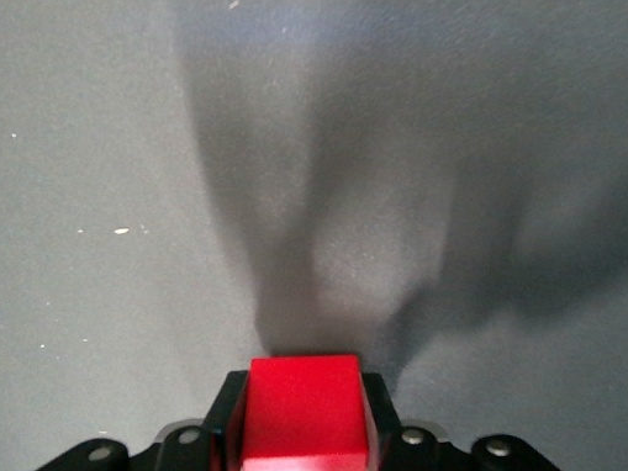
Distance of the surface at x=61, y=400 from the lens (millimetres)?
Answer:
205 mm
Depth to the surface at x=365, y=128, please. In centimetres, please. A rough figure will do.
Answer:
12 cm
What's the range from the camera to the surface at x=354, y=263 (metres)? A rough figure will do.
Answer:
0.14 m
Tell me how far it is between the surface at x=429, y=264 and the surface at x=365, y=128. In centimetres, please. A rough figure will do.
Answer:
4 cm
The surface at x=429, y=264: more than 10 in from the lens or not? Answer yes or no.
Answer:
no
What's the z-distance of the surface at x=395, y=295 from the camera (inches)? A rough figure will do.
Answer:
6 in
